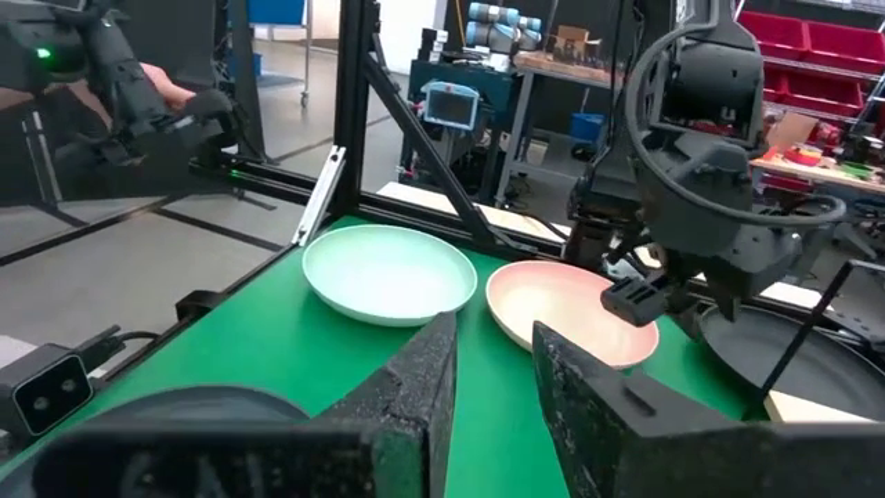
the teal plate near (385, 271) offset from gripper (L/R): 3.2 inches to the left
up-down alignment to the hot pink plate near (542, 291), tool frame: 7.0 inches down
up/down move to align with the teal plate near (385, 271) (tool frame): 6.0 inches down
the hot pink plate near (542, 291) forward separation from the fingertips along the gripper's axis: 15.4 inches
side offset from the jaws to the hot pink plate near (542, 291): 4.2 inches to the right
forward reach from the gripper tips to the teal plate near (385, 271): 15.3 inches
